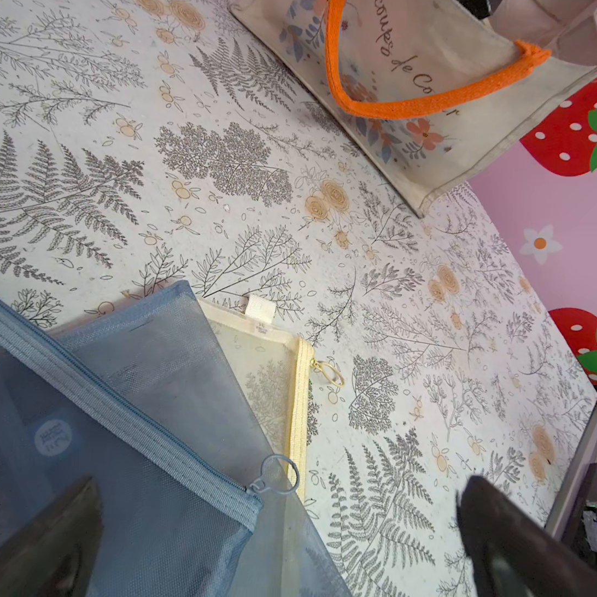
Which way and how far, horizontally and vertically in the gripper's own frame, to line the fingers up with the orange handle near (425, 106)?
12.7 cm to the right, 7.0 cm up
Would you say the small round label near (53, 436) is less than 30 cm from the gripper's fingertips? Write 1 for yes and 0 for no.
1
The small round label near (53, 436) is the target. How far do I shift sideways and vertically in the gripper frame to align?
11.2 cm to the left, 5.4 cm down
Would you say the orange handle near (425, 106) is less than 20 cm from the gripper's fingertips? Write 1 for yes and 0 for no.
0
